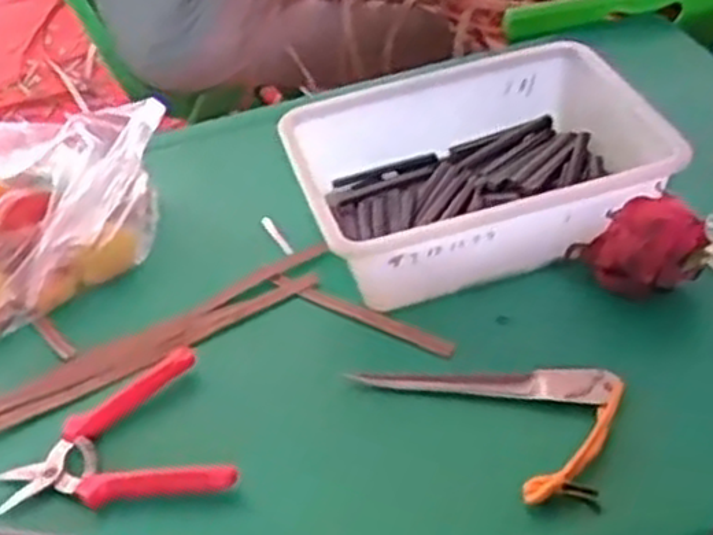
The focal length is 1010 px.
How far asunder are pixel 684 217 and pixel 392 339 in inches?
8.48

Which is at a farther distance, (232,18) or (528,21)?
(232,18)

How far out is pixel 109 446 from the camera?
0.672m

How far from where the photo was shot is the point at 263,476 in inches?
24.79

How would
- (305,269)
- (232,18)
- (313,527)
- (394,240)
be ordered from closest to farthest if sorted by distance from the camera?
(313,527) → (394,240) → (305,269) → (232,18)

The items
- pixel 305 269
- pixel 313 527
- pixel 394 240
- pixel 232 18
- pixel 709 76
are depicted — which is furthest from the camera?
pixel 232 18

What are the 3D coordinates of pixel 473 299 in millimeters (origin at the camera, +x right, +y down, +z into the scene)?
(85, 23, 726)

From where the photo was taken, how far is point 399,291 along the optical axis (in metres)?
0.723

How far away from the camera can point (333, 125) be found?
836 millimetres

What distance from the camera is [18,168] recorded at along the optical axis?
34.52 inches

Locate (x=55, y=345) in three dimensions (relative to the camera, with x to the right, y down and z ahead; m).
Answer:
(-0.223, 0.058, 0.751)

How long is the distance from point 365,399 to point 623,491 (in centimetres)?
18.0

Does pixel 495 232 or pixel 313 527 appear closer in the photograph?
pixel 313 527

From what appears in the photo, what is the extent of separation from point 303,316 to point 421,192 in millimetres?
161

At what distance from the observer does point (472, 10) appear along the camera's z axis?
1.215 metres

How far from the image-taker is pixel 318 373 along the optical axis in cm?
68.8

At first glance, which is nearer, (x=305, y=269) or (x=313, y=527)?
(x=313, y=527)

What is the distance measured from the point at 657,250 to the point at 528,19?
400 mm

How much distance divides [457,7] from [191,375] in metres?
0.816

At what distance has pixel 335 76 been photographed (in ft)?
4.691

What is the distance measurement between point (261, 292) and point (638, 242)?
0.283 metres

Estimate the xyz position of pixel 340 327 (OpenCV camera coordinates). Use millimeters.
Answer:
(-11, 43, 728)

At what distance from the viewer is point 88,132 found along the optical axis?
86.6cm
